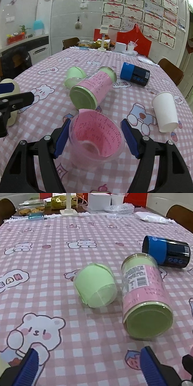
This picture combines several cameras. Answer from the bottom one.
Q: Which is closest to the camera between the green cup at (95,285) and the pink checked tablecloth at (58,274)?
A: the green cup
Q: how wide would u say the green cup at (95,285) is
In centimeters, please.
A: around 6.0 centimeters
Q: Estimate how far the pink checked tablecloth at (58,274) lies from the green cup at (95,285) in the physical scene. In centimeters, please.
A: around 12.6 centimeters
